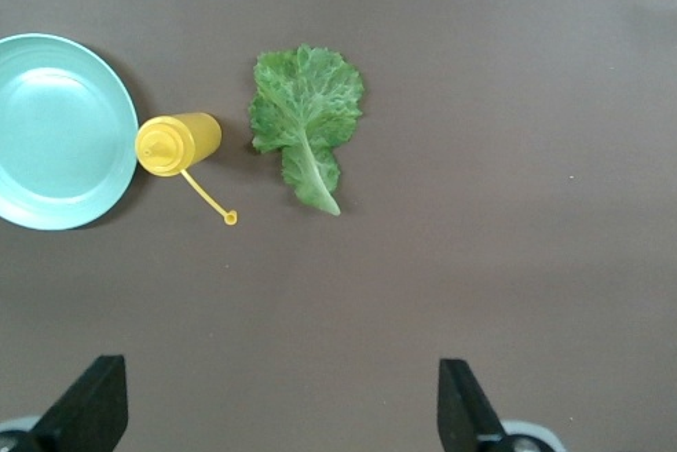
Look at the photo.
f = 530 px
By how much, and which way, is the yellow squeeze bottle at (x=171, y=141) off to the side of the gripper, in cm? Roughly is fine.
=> Compared with the fingertips, the yellow squeeze bottle at (x=171, y=141) sits off to the side by 10 cm to the left.
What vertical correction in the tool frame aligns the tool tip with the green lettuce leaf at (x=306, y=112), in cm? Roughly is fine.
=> The gripper's vertical error to the green lettuce leaf at (x=306, y=112), expressed in its own frame, is 8 cm up.
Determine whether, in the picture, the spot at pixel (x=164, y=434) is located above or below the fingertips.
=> The spot at pixel (x=164, y=434) appears below the fingertips in the picture.
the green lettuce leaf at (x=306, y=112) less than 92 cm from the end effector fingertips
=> yep
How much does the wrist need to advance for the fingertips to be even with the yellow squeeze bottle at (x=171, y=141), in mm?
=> Along where the gripper points, the separation between its tips and the yellow squeeze bottle at (x=171, y=141) is 253 mm.
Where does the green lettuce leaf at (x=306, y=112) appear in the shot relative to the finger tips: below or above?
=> In the shot, the green lettuce leaf at (x=306, y=112) is above the finger tips.
